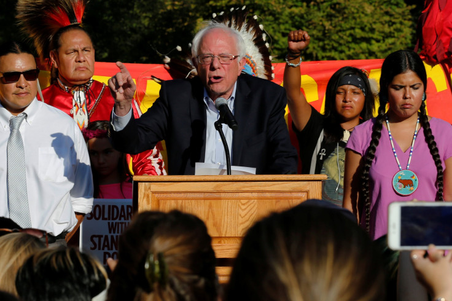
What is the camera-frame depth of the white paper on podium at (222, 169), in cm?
694.3
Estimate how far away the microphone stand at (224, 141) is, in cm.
687.5
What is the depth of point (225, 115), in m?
7.000
